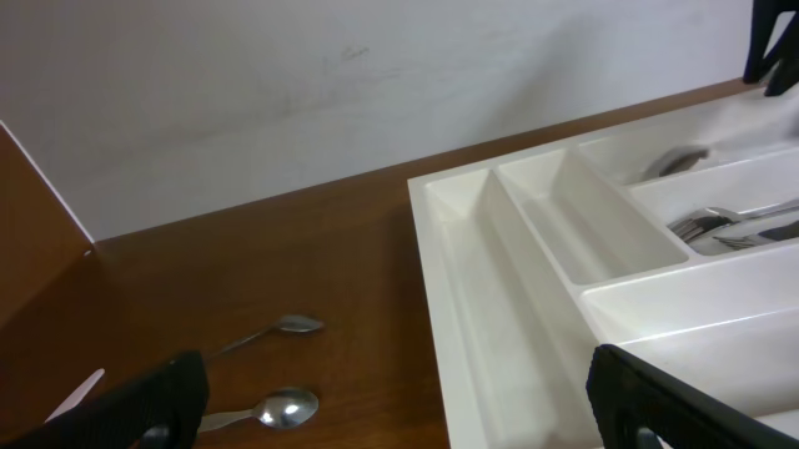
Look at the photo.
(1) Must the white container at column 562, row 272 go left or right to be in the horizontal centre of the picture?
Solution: left
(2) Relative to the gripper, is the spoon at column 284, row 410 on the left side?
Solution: yes
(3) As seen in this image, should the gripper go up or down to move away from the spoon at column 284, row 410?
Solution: up
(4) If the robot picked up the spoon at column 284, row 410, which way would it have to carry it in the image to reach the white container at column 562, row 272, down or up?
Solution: up
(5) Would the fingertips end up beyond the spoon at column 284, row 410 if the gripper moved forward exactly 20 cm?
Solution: yes
